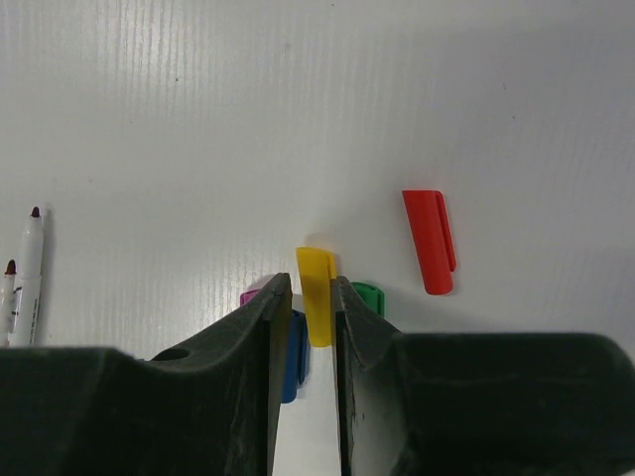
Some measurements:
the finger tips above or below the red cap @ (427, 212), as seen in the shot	Below.
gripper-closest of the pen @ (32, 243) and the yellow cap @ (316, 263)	The yellow cap.
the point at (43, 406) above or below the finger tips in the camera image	Below.
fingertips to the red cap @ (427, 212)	4.8 centimetres.
